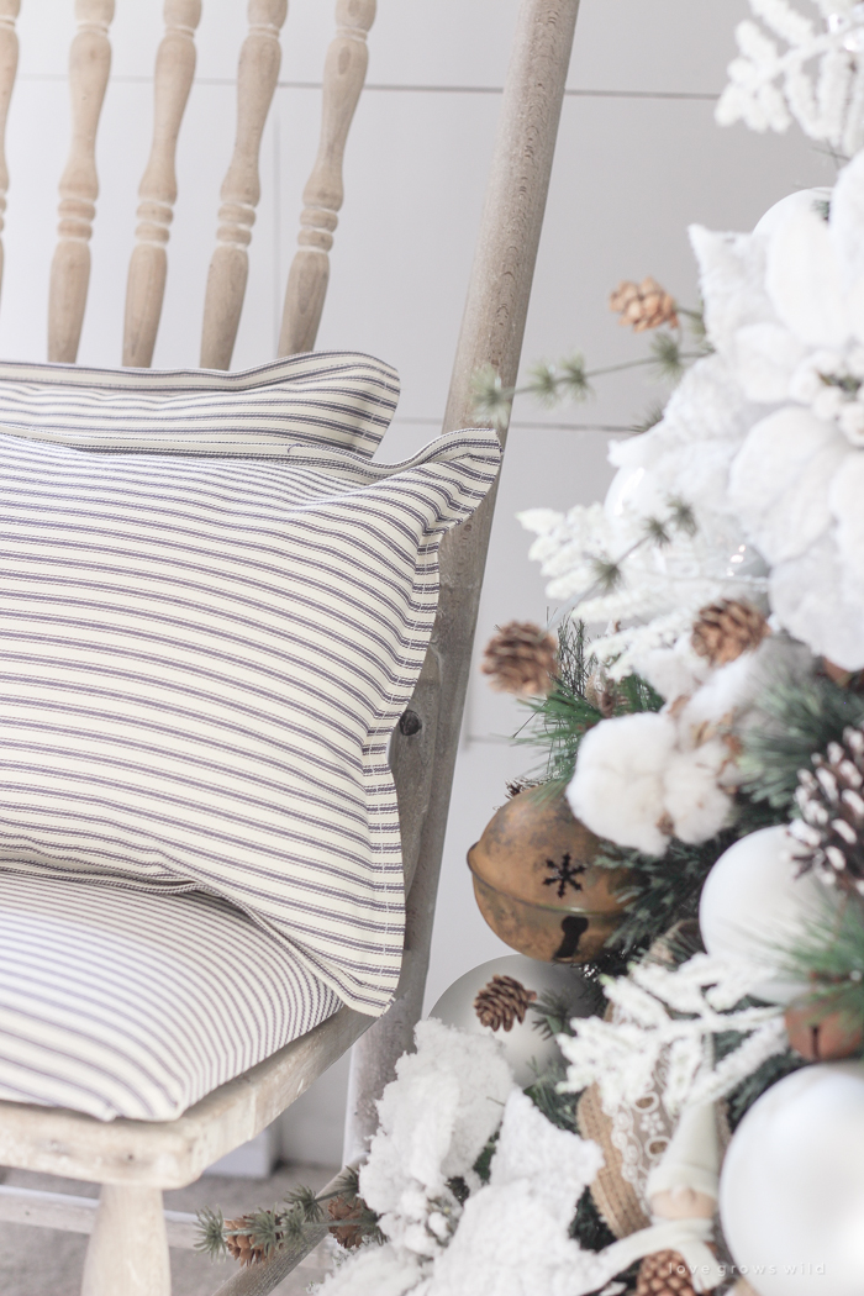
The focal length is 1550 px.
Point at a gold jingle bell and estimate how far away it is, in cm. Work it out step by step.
Location: (546, 880)
Edge pixels: (505, 805), (586, 960)
Apparent size = √((586 − 505)² + (960 − 805)²) = 175 px
Physical size ≈ 9.3 cm
Distance = focal length × physical size / apparent size = 1550 × 9.3 / 175 = 82.4 cm
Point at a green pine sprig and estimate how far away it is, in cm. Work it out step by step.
Location: (286, 1220)
Edge pixels: (195, 1239), (365, 1202)
Apparent size = √((365 − 195)² + (1239 − 1202)²) = 174 px
Physical size ≈ 10.4 cm
Distance = focal length × physical size / apparent size = 1550 × 10.4 / 174 = 92.6 cm
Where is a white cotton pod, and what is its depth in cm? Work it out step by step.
Location: (625, 779)
Edge pixels: (620, 846), (631, 716)
Apparent size = √((631 − 620)² + (846 − 716)²) = 130 px
Physical size ≈ 6.2 cm
Distance = focal length × physical size / apparent size = 1550 × 6.2 / 130 = 73.9 cm
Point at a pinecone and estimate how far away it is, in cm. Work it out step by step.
Location: (521, 659)
Edge pixels: (501, 628), (544, 694)
Apparent size = √((544 − 501)² + (694 − 628)²) = 79 px
Physical size ≈ 3.7 cm
Distance = focal length × physical size / apparent size = 1550 × 3.7 / 79 = 72.6 cm
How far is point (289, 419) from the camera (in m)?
1.038
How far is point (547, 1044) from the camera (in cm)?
87.5
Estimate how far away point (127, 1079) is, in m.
0.716
